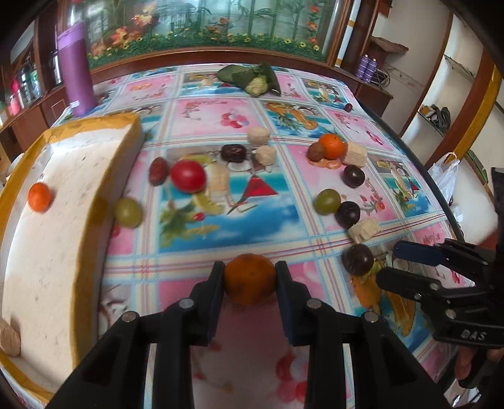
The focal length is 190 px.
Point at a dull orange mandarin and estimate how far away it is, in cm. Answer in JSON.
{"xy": [249, 278], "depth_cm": 10.0}
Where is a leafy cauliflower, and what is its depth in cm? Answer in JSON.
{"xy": [255, 80], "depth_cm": 29.0}
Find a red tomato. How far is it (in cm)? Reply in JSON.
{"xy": [188, 176], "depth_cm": 15.2}
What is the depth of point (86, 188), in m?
0.152
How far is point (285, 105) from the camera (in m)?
0.312
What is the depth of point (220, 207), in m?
0.166
